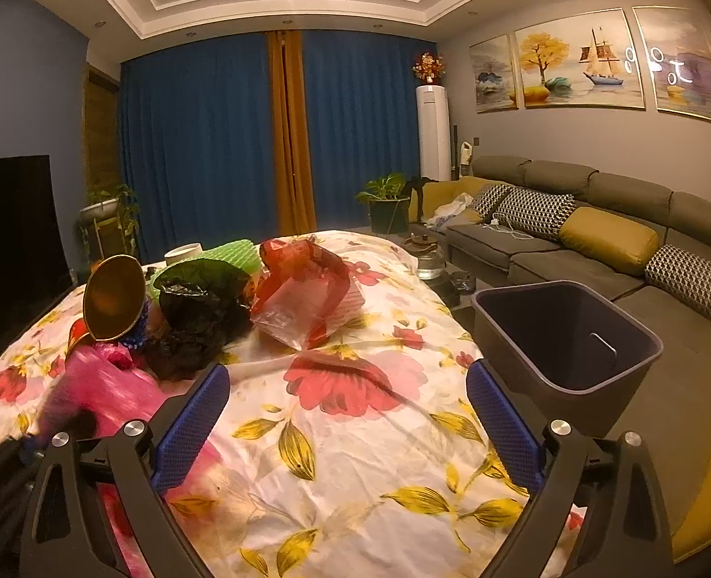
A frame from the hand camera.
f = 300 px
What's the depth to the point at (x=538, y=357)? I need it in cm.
That's 44.9 cm.

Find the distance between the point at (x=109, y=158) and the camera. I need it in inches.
It's about 76.4 in away.

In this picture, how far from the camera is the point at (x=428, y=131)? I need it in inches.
Around 113.2 in.

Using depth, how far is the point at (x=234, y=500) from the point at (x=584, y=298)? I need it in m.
That's roughly 0.524 m.

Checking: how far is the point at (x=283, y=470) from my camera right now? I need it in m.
About 0.160 m.

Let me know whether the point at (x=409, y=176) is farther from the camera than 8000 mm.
No.

